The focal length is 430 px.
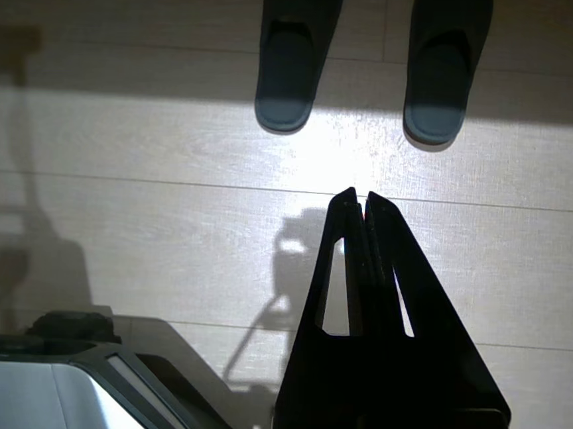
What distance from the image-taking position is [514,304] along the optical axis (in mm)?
570

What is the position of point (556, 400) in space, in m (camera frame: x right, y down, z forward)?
(0.378, 0.262, 0.556)

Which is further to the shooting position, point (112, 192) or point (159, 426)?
point (112, 192)

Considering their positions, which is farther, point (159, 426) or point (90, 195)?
point (90, 195)

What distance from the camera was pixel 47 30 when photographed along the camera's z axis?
657 millimetres

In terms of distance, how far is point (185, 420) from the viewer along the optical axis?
426mm

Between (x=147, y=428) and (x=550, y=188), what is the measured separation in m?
0.578

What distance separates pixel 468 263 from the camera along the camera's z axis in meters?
0.580

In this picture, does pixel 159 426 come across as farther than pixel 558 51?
No

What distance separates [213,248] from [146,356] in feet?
0.585

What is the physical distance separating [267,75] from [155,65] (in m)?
0.166

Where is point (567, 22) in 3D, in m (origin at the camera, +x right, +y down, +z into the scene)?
(0.411, -0.282, 0.585)

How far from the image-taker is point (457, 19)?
54.8 centimetres

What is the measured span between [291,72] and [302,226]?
217 mm

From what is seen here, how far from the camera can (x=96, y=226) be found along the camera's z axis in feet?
2.084

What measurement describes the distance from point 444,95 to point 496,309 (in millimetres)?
309

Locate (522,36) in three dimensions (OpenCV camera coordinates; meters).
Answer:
(0.344, -0.261, 0.590)

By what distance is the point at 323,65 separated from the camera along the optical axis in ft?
2.014

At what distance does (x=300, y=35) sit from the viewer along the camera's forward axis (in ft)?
1.959

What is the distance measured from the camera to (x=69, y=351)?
0.411 meters

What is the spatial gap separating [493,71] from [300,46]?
0.281 metres
